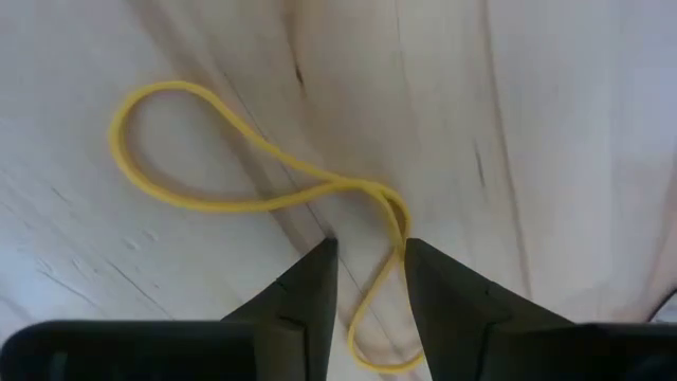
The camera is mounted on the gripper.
How far does point (x=434, y=201) lie from the point of view of this shot?
1) 188 millimeters 2) 107 millimeters
2) 107 millimeters
Does point (x=450, y=231) sit beyond the 50 millimeters mark from the camera?
1) No 2) Yes
2) Yes
Please determine whether point (x=85, y=269) is closer to the camera than point (x=515, y=231).
1) Yes 2) No
1) Yes
does point (x=472, y=149) sit further than 70 millimeters away from the lens
1) Yes 2) No
1) Yes
What is the distance between point (x=434, y=201) and point (x=477, y=168), measured point to point?
1) 16 millimeters 2) 32 millimeters 3) 61 millimeters
1) 16 millimeters
Point (x=645, y=109) — depth?
1) 108 millimeters 2) 44 millimeters 3) 28 millimeters 4) 69 millimeters
1) 108 millimeters
Can you tell how far point (x=477, y=168) is from the camera?
1) 105 millimeters 2) 48 millimeters
1) 105 millimeters
Measure the straight-line distance from point (x=515, y=231) to point (x=450, y=231).
1) 26 millimeters 2) 6 millimeters 3) 12 millimeters 4) 56 millimeters
1) 26 millimeters
